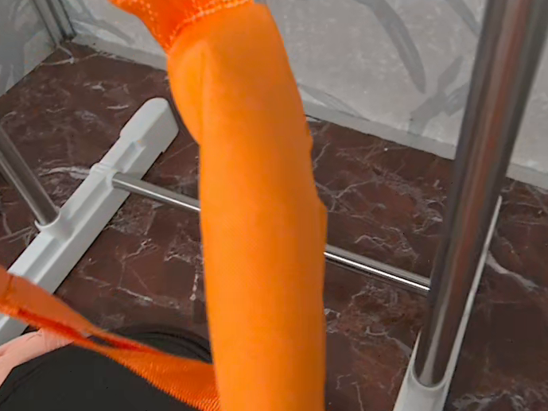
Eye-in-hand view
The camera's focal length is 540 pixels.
When the spot at pixel (353, 55) and the spot at pixel (338, 393) are compared by distance to the camera, the closer is the spot at pixel (338, 393).
Relative to the camera, the spot at pixel (114, 326) sits at a depth of 20.5in.
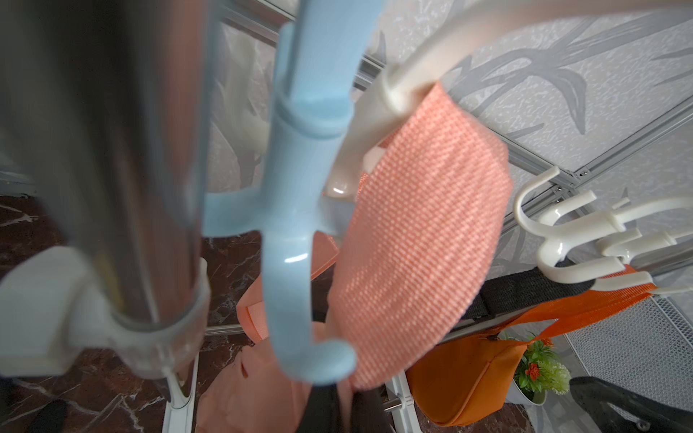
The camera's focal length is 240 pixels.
When the white hook at (401, 90) and the spot at pixel (560, 322) are compared by distance to the camera, the closer is the white hook at (401, 90).
Relative to the camera, the spot at pixel (260, 27) sits at a depth of 11.0in.
